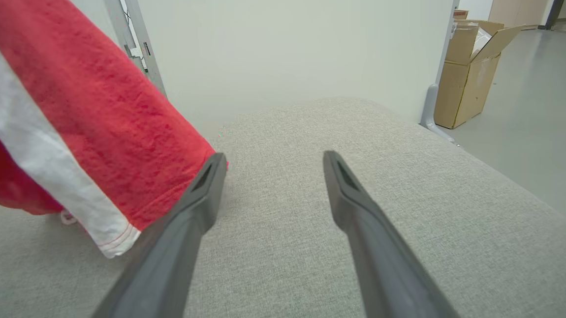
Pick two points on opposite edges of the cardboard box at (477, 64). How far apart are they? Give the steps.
True size ≈ 43.7 cm
Opposite edges: (462, 123), (489, 21)
Size in the image = √((489 - 462)² + (123 - 21)²) = 106 px
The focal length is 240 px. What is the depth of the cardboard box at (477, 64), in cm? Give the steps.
Distance from the camera = focal length × true size / size in the image = 240 × 43.7 / 106 = 98.9 cm
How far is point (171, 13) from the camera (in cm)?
65.4
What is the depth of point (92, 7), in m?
0.613
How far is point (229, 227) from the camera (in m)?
0.246
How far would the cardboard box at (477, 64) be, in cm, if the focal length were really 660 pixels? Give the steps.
Distance from the camera = focal length × true size / size in the image = 660 × 43.7 / 106 = 272.1 cm
